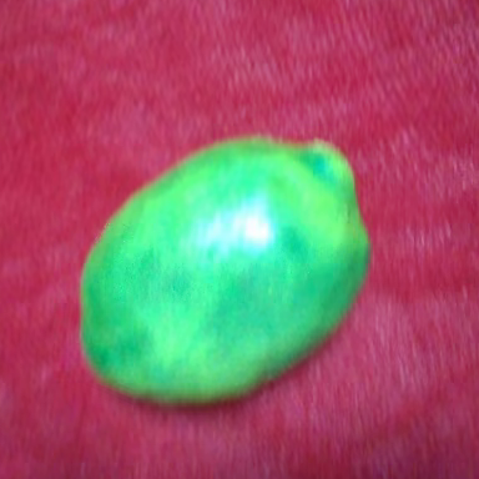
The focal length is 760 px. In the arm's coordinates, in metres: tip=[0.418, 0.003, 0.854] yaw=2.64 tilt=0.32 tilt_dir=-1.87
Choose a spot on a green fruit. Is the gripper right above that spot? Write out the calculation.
Green fruit: at (231, 265)
Where the gripper would land: (235, 309)
Error right in the image: about -0.001 m
Error up in the image: about 0.011 m
Image right, in the arm's axes = (cos(yaw), sin(yaw)) = (cos(2.64), sin(2.64)) = (-0.877, 0.481)
Image up, in the arm's axes = (-sin(yaw), cos(yaw)) = (-0.481, -0.877)
Move = error right * image right + error up * image up = -0.001 * (-0.877, 0.481) + 0.011 * (-0.481, -0.877) = (-0.004, -0.010) m
Target = tip + move = (0.418, 0.003) + (-0.004, -0.010) = (0.414, -0.007) m
Length of the move = sqrt((-0.004)^2 + (-0.010)^2) = 0.011 m
Lined up (within 0.02 m)? 0.011 < 0.02, so yes
